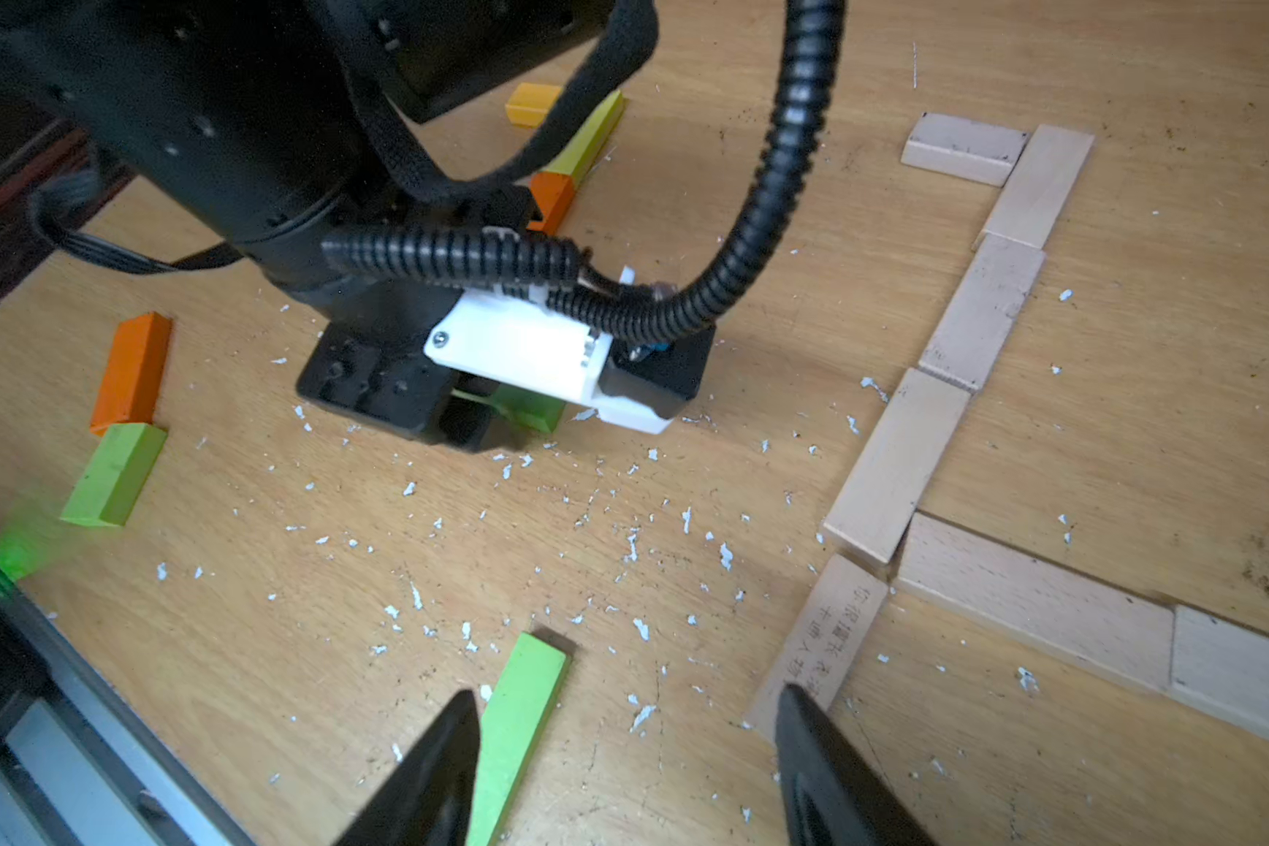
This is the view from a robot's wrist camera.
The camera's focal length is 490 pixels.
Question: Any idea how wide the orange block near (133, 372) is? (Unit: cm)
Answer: 4 cm

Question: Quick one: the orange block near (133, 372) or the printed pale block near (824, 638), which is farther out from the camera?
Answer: the orange block

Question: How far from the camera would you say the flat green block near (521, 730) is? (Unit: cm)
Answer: 21 cm

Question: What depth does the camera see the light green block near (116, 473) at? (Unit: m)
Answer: 0.30 m

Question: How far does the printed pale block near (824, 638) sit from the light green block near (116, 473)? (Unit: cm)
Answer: 41 cm

